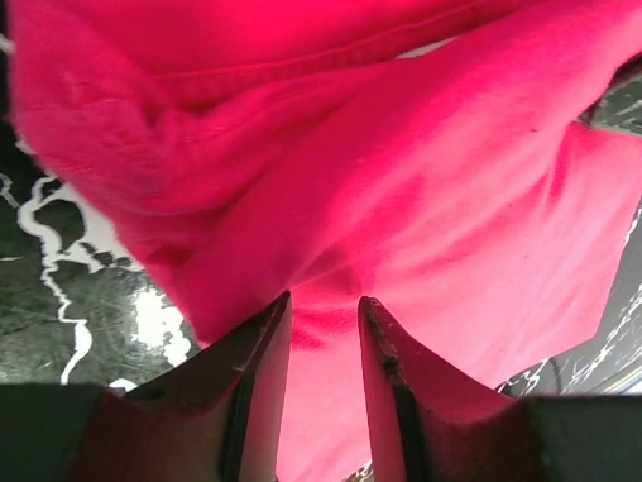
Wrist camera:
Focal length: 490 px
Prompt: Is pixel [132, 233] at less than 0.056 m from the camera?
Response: no

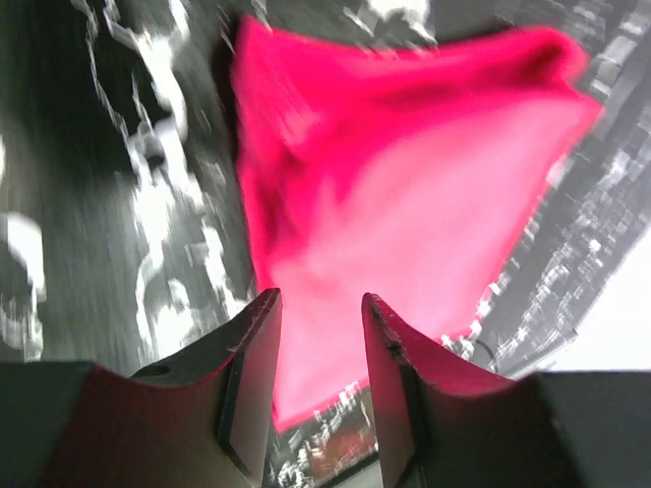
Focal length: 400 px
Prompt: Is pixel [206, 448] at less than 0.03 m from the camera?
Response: no

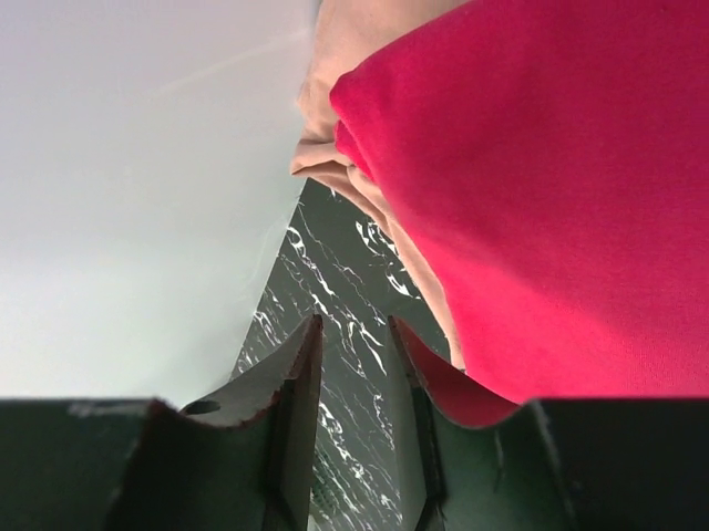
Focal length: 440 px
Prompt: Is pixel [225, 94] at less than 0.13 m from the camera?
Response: no

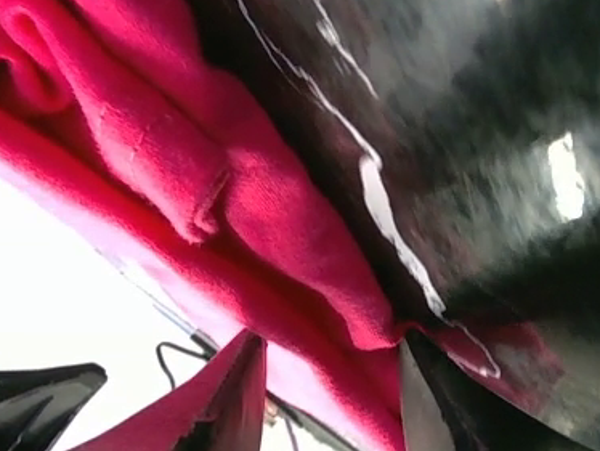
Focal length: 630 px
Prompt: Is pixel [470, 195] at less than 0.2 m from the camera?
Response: yes

